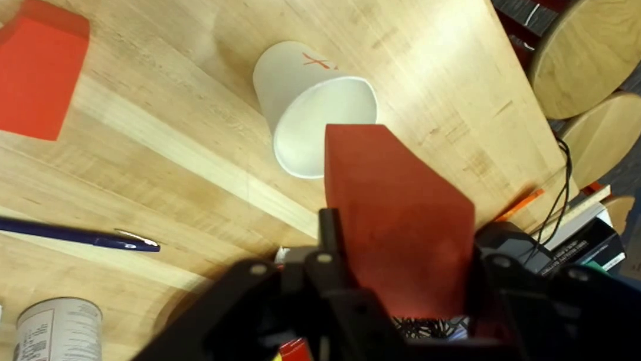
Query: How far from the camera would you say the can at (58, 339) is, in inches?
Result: 15.1 in
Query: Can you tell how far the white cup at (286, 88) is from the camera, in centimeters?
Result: 28.5 cm
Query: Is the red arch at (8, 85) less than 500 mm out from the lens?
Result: yes
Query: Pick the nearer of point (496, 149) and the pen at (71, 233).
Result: the pen at (71, 233)
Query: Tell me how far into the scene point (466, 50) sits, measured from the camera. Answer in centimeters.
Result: 41.6 cm
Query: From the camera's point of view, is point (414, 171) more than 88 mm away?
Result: yes
